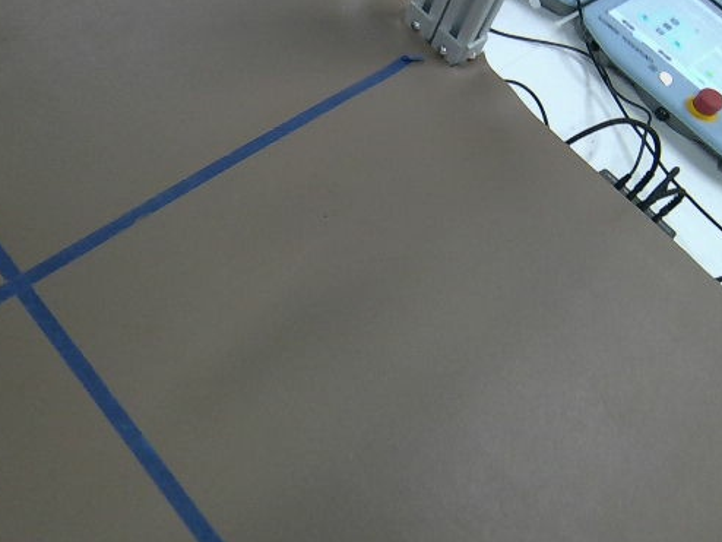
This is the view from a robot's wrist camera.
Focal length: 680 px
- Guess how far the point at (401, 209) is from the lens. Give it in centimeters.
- 48.8 cm
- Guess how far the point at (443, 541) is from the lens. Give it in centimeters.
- 38.7 cm
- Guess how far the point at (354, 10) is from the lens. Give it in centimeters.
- 57.3 cm
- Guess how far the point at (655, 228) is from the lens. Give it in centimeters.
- 53.9 cm
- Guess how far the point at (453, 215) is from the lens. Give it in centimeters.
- 49.7 cm
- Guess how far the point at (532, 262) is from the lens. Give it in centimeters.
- 49.5 cm
